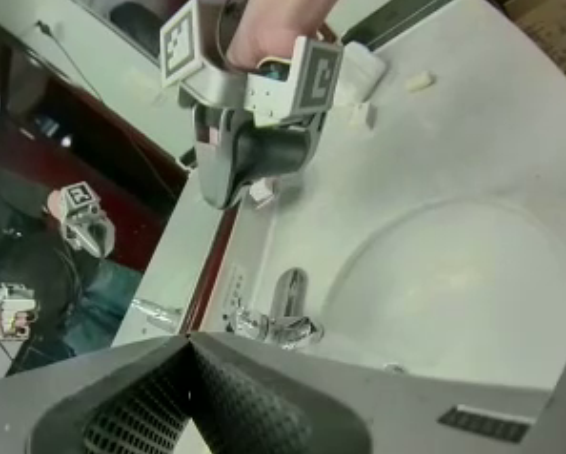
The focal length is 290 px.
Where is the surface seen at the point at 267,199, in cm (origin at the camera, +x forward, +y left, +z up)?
(59.0, 3.0, 5.6)

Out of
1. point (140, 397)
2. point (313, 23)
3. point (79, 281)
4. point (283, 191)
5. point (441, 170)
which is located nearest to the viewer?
point (140, 397)

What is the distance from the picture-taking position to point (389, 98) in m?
0.618

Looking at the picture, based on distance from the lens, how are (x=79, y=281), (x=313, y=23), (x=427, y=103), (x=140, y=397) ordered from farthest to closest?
(x=79, y=281)
(x=427, y=103)
(x=313, y=23)
(x=140, y=397)

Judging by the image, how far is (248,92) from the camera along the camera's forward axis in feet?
0.661

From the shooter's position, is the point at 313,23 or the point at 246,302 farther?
the point at 246,302

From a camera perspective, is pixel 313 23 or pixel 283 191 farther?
pixel 283 191

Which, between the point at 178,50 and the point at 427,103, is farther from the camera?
the point at 427,103

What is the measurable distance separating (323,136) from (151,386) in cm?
71.3

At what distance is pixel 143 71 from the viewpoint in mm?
833

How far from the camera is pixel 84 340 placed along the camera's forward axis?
85.3 centimetres

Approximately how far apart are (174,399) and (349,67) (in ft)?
2.399

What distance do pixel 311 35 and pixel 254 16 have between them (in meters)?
0.048

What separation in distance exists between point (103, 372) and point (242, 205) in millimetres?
544

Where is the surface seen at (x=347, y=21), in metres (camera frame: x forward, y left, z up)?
(0.682, -0.205, 0.529)

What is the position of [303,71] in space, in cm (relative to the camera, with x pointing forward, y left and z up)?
(18.1, -1.9, 10.2)

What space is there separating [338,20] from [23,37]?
1167 mm

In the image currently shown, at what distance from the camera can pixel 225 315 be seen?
511 millimetres

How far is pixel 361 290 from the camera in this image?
0.485 meters

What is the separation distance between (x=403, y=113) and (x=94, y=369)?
64.2 centimetres

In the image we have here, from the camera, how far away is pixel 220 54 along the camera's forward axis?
206mm

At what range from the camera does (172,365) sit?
3.59 inches

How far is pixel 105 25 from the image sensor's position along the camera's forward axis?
674 millimetres
